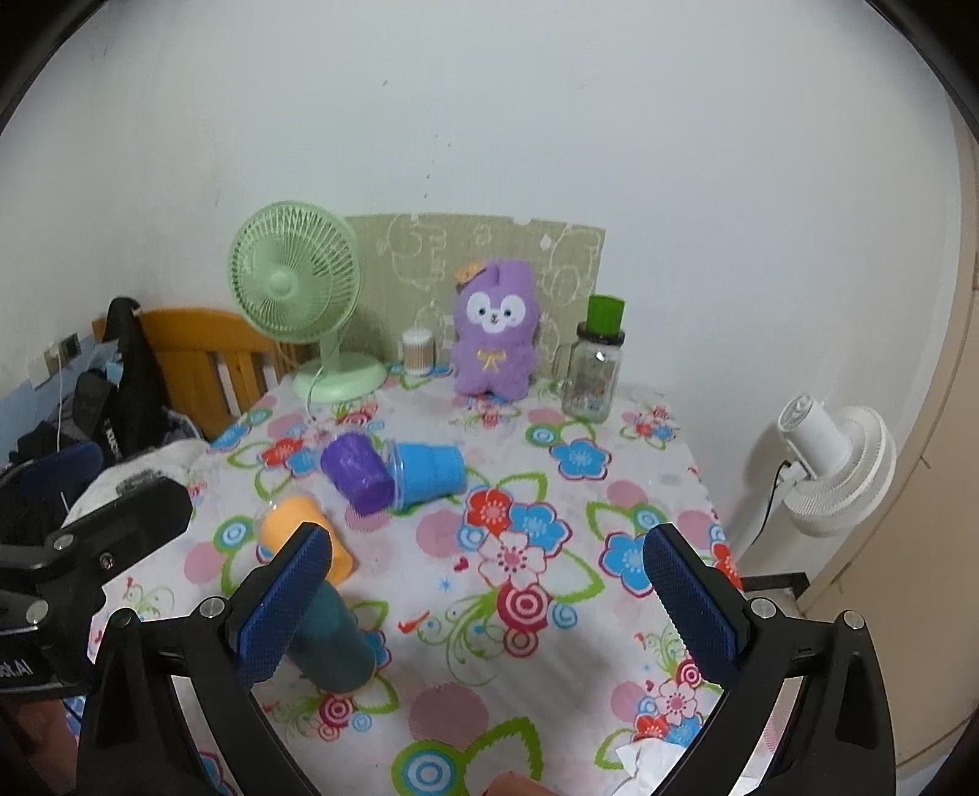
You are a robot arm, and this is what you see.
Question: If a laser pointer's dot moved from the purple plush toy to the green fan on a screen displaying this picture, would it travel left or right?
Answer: left

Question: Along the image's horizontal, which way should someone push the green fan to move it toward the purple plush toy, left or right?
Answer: right

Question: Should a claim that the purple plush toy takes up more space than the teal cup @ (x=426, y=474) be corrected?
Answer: no

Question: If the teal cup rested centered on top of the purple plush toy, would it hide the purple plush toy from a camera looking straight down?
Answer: no

